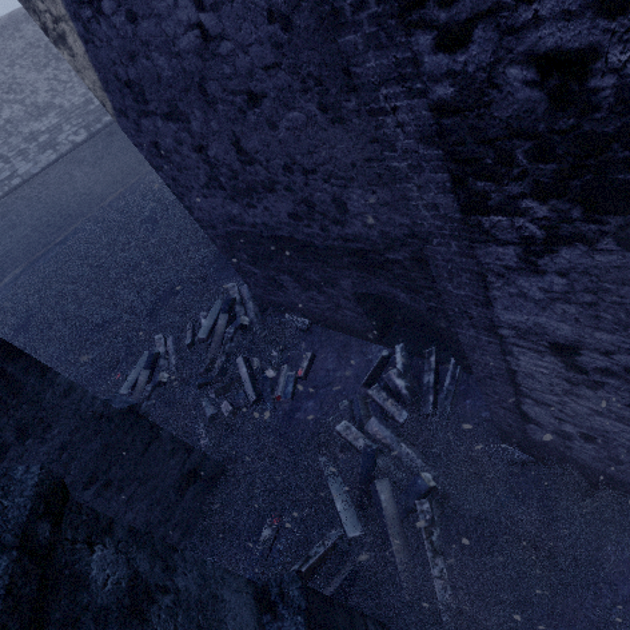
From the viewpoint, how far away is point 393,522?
469 cm

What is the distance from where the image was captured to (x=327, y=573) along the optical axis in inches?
192

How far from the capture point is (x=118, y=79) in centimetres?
588

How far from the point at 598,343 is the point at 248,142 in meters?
4.06

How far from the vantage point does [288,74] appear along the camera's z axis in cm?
369

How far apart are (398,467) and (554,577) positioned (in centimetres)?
196

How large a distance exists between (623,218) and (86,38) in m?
6.43

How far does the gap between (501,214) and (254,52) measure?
107 inches

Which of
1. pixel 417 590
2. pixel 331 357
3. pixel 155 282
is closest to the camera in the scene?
pixel 417 590

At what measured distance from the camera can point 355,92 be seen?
11.1ft

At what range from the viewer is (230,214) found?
22.6 feet

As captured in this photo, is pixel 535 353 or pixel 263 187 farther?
pixel 263 187

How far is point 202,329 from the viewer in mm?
9397

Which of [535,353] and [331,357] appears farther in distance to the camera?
[331,357]

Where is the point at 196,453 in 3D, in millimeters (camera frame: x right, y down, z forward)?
(-1601, 1912, 6173)

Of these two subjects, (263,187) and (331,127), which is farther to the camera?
(263,187)

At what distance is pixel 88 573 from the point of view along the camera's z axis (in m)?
2.02

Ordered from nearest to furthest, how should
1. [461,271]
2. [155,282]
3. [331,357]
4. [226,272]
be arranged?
1. [461,271]
2. [331,357]
3. [226,272]
4. [155,282]

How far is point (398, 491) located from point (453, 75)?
15.1 ft

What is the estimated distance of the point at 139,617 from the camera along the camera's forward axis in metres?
2.10

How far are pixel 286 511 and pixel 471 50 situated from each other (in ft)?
18.7

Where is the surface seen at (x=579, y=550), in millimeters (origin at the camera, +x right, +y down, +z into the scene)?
(2494, 2210, 3812)

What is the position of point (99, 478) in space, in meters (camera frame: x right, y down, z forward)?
(-2.41, 1.85, 5.16)
